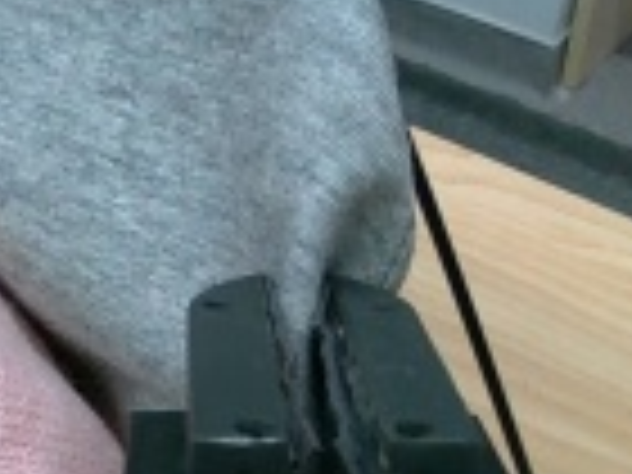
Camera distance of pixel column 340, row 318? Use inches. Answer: Its depth is about 4.0 in.
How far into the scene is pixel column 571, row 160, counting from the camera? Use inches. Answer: It's about 54.4 in away.
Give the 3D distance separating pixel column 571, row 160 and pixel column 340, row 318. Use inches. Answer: Roughly 52.4 in.
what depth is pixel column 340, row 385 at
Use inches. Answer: Roughly 3.6 in from the viewpoint.
